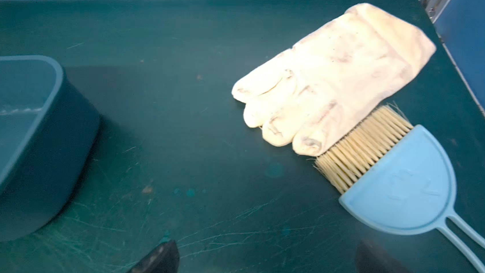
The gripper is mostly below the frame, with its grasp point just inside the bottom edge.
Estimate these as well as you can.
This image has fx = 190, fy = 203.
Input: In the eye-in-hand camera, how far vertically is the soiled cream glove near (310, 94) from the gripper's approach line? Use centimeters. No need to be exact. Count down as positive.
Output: -4
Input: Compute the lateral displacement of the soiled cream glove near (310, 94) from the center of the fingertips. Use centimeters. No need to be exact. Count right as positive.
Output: 5
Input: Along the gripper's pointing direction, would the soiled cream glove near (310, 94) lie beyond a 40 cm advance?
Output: No.
